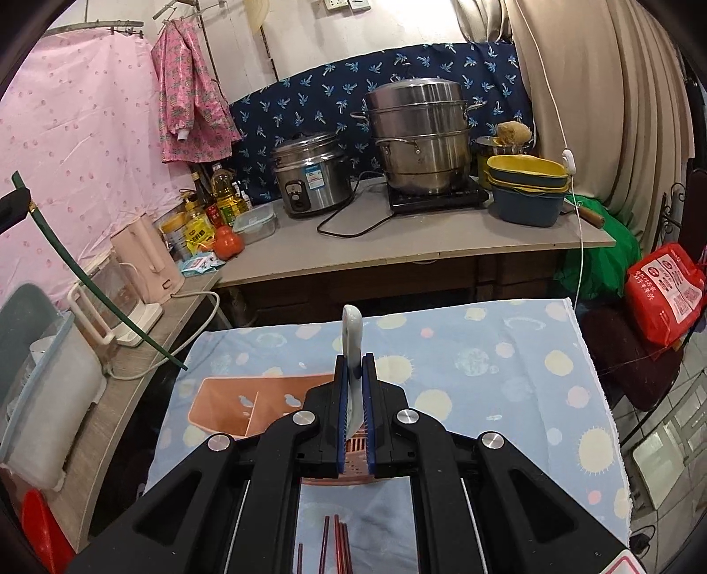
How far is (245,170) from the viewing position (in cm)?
108.9

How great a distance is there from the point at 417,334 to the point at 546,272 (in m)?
0.554

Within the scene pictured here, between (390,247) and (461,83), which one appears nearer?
(390,247)

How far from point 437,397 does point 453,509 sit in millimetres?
319

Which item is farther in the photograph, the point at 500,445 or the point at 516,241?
the point at 516,241

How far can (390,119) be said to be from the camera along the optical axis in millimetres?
595

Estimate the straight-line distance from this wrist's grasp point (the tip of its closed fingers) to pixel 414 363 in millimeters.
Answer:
280

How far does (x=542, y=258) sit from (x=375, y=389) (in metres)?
0.781

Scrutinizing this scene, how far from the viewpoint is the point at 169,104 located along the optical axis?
25.92 inches

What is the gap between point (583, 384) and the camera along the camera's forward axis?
0.888 ft

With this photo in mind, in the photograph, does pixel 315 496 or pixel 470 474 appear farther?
pixel 315 496

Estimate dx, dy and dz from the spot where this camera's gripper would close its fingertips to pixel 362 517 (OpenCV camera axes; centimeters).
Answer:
(0.6, 20.9, 10.3)

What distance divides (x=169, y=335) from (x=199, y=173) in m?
0.734

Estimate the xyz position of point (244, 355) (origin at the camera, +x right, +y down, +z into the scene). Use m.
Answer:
(-0.216, 0.113, 0.493)

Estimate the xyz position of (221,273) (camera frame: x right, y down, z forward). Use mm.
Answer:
(-373, -65, 695)

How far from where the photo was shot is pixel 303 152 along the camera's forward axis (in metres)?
0.754

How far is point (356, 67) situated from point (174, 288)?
0.970 m

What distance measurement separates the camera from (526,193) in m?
0.501

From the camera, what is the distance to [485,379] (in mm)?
335

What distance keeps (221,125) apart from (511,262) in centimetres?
115.1

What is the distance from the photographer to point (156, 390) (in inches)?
21.42

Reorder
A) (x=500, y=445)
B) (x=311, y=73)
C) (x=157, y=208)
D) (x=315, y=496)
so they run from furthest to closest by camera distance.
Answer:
1. (x=157, y=208)
2. (x=311, y=73)
3. (x=315, y=496)
4. (x=500, y=445)

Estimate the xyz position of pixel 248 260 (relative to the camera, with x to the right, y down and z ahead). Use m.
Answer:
(-0.309, -0.106, 0.746)

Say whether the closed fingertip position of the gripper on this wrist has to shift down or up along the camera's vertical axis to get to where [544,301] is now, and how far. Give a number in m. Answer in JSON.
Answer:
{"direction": "up", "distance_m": 0.028}

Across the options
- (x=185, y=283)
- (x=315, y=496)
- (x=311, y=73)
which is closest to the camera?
(x=315, y=496)

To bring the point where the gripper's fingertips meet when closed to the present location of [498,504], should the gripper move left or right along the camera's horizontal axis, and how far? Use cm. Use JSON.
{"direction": "right", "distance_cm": 3.1}

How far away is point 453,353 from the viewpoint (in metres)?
0.386
